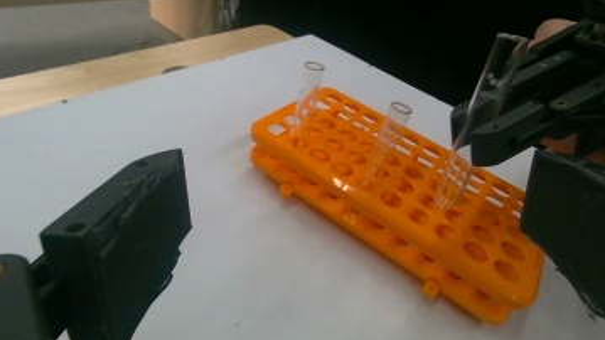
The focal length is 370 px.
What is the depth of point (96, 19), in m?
2.014
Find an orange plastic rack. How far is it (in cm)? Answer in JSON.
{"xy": [462, 246], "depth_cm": 25.4}
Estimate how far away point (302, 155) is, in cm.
29.4
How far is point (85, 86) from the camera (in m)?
0.419
